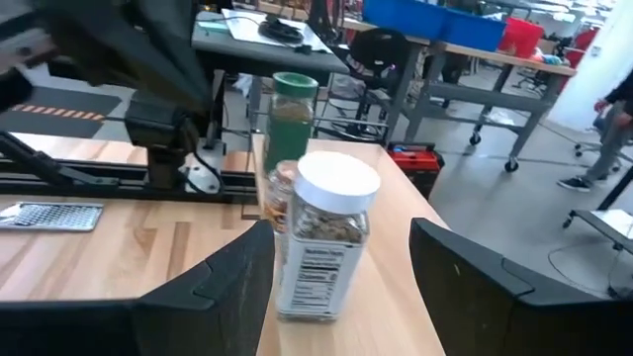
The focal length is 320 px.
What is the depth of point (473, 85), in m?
2.969
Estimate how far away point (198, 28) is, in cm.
86.1
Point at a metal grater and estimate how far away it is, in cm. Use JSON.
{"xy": [53, 217], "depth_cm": 43.5}
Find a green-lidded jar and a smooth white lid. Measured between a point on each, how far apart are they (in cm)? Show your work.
Green-lidded jar: pixel (291, 113), depth ≈ 31.5 cm
Smooth white lid: pixel (337, 182), depth ≈ 16.7 cm
Offset in the image plane ≈ 7.4 cm
Depth offset = 31.5 - 16.7 = 14.8 cm
Straight-line distance = √(offset in the image plane² + depth offset²) = √(7.4² + 14.8²) = 16.5 cm
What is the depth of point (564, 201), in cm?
279.2
